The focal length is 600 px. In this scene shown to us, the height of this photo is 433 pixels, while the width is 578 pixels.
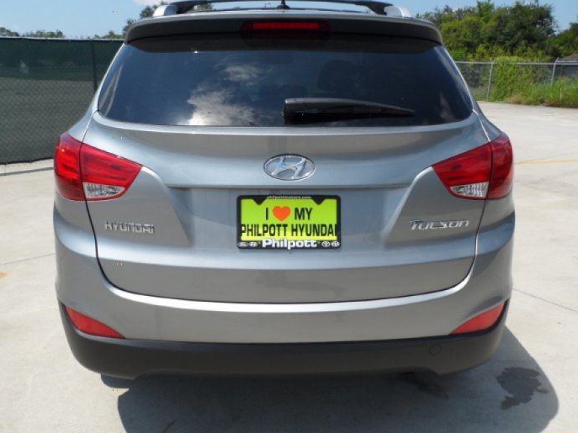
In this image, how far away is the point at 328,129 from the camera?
214cm

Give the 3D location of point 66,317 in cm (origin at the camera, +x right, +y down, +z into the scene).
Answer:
(-89, 40, 237)

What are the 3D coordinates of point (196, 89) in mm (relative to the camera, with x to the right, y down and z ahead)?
(-349, -479, 2249)

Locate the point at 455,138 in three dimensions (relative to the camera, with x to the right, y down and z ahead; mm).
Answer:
(626, -294, 2251)

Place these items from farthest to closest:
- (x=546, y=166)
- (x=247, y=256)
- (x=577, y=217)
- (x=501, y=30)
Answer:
(x=501, y=30) → (x=546, y=166) → (x=577, y=217) → (x=247, y=256)

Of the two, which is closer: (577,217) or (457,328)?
(457,328)

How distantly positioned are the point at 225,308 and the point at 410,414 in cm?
122

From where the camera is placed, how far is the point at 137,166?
212 cm

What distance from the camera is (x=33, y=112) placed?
1001cm

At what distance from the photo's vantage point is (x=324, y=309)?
2124mm

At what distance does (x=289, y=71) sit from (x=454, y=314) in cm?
111

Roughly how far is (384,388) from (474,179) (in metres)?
1.28

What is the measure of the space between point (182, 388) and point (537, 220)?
4449mm

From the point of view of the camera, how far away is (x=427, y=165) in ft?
7.11

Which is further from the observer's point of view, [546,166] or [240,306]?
[546,166]

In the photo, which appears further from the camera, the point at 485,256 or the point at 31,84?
the point at 31,84

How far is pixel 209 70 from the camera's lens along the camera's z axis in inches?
90.6

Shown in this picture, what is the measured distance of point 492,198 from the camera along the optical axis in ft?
7.55

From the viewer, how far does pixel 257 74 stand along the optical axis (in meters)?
2.27

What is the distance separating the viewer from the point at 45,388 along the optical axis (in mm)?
2964

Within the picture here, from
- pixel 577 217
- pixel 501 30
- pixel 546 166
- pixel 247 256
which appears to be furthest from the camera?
pixel 501 30

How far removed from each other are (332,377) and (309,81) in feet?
3.70

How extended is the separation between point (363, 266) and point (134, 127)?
3.18 feet
